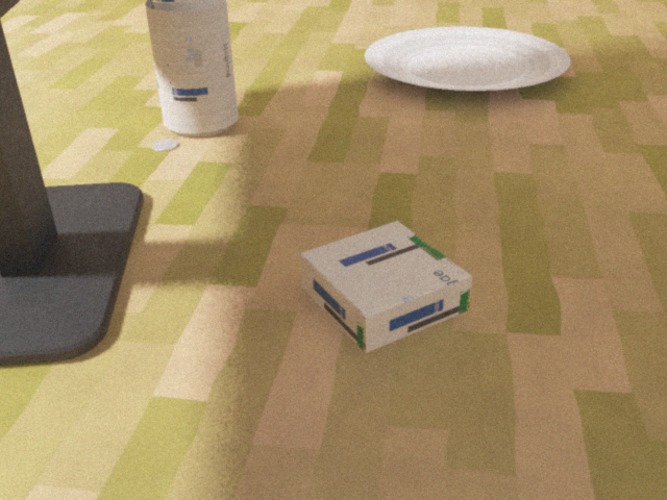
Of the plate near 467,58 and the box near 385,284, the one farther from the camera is the plate.
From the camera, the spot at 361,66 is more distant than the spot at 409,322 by 17.3 inches.
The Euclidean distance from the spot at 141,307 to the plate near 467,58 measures 22.3 inches.
